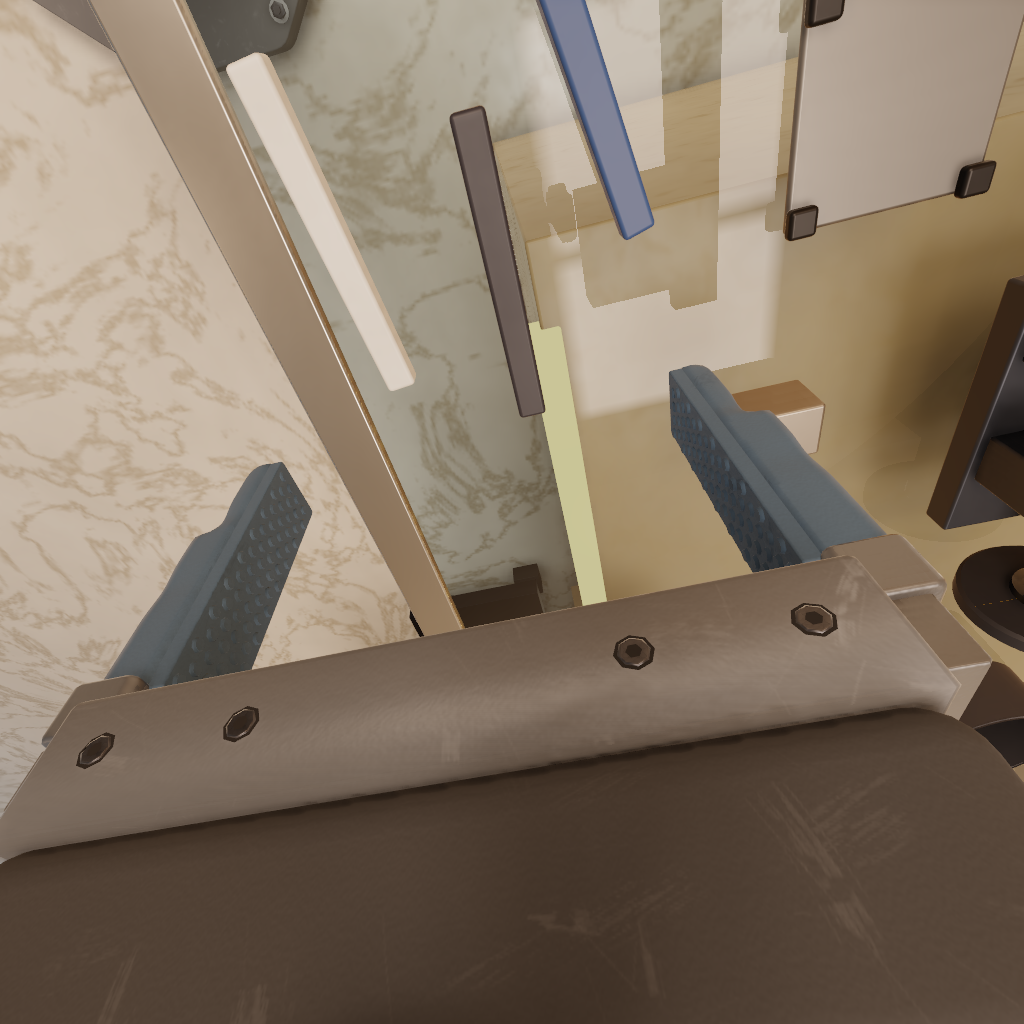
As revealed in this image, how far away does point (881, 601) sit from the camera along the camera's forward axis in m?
0.060

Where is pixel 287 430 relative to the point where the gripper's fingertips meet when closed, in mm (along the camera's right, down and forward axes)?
(-487, -161, 1011)

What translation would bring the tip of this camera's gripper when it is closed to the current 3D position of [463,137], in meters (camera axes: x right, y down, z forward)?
(-0.008, -0.122, 0.045)

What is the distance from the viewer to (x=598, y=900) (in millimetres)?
44

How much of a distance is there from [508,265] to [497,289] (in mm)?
11

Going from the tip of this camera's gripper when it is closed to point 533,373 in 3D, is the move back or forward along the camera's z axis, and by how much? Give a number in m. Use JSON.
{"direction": "forward", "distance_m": 0.105}

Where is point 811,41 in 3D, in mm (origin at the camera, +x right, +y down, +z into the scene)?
(108, -170, 190)

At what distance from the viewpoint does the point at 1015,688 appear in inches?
17.01

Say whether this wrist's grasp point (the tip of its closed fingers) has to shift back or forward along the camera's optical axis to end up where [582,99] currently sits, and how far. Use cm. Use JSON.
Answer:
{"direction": "forward", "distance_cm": 4.0}

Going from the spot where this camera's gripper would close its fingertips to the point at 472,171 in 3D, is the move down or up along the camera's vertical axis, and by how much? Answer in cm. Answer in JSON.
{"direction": "up", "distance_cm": 11.4}

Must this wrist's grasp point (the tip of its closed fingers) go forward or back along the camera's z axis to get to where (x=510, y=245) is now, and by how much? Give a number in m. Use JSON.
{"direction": "forward", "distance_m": 0.069}

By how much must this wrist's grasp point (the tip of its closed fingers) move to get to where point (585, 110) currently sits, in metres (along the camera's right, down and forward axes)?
(0.037, -0.130, 0.042)

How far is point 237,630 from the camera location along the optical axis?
0.381 ft

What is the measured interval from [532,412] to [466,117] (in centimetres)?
12.5

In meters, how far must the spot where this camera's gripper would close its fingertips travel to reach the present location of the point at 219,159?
0.166

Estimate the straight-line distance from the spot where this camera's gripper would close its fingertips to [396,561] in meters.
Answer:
0.207

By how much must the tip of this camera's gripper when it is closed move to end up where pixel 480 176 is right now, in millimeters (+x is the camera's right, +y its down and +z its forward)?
(-2, -112, 53)

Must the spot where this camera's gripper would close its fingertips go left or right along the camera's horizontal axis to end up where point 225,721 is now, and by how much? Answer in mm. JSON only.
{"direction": "left", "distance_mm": 27}

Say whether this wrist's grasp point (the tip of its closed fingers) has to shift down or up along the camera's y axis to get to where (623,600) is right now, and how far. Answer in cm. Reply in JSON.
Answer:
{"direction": "down", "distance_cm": 3.1}
